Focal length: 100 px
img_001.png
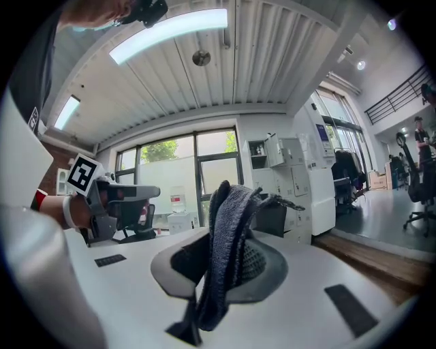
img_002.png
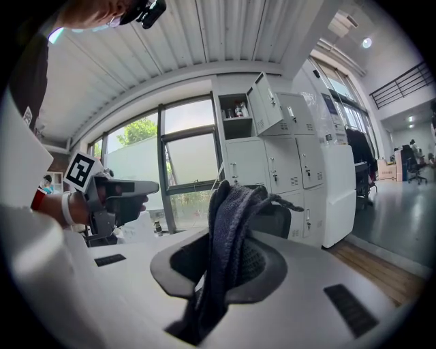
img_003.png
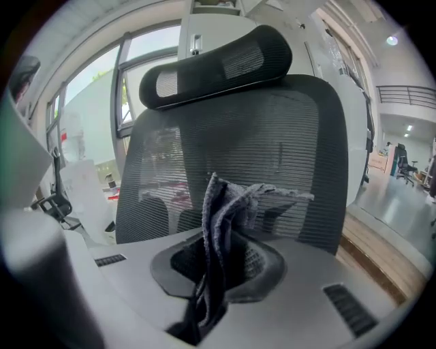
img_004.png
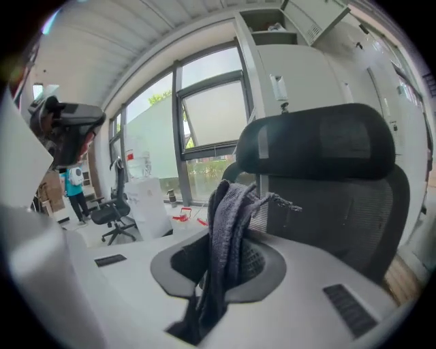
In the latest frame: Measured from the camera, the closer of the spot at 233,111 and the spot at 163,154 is the spot at 233,111.
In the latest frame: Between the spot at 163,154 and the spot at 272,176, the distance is 1.5m.
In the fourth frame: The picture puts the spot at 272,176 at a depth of 0.3m.
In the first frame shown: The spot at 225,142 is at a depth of 2.3m.
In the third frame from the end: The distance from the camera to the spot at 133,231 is 0.9m.
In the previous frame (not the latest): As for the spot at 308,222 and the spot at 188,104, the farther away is the spot at 188,104.
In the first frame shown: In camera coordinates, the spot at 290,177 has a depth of 1.3m.
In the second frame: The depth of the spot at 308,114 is 0.7m.
